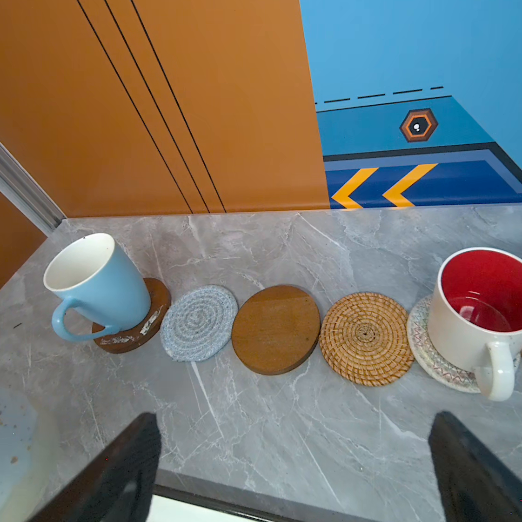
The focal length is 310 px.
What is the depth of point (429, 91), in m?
0.39
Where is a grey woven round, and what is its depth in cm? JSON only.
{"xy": [199, 324], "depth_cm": 40.9}
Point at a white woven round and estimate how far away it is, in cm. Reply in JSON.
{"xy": [424, 347], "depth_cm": 32.5}
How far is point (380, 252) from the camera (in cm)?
43.5
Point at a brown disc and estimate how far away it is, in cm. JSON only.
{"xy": [136, 333], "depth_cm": 41.2}
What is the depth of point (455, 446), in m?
0.08
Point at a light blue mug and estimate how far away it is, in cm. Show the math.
Location: (99, 280)
Edges: (81, 238), (107, 334)
Span in pixels = √((107 − 81)² + (334 − 238)²) = 99 px
Actual span ≈ 11.7 cm
Distance = focal length × actual span / span in pixels = 310 × 11.7 / 99 = 36.6 cm
